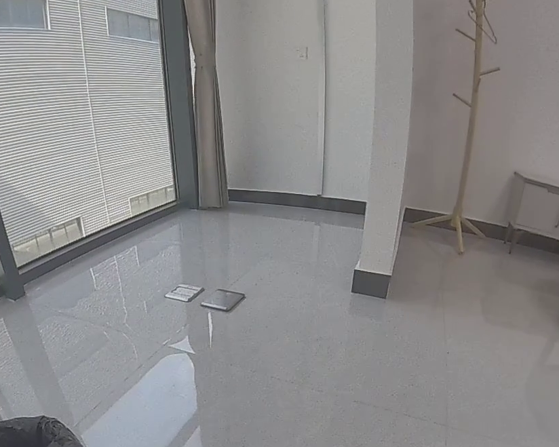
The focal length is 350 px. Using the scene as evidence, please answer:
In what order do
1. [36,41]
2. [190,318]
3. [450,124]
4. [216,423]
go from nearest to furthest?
[216,423]
[190,318]
[36,41]
[450,124]

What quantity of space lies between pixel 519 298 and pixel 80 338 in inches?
68.53

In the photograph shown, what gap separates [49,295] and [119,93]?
1301mm

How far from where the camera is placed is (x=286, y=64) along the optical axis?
7.938 feet

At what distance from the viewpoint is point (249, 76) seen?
2519 mm

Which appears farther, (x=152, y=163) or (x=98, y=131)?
(x=152, y=163)

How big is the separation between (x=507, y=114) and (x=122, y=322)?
2.324m

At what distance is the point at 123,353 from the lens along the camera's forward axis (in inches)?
35.36

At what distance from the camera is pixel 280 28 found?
2361 millimetres

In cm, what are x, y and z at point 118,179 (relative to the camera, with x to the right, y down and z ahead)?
(-94.2, -30.1, 201.0)

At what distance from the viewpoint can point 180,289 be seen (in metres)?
1.304

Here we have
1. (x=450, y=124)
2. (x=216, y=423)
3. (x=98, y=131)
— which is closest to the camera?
(x=216, y=423)

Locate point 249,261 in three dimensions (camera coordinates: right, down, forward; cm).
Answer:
(-13.2, 16.7, 159.0)

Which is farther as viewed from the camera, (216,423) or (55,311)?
(55,311)

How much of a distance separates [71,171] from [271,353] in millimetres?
1440

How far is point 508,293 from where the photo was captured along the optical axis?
141.5cm

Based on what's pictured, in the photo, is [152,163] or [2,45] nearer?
[2,45]

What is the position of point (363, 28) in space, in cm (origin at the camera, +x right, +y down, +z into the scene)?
(53.6, -123.2, 218.8)

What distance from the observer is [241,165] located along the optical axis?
271.5 cm

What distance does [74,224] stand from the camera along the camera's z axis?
170.0 centimetres

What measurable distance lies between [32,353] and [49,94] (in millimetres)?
1289

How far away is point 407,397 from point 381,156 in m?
0.758

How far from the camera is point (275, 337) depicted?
40.06 inches
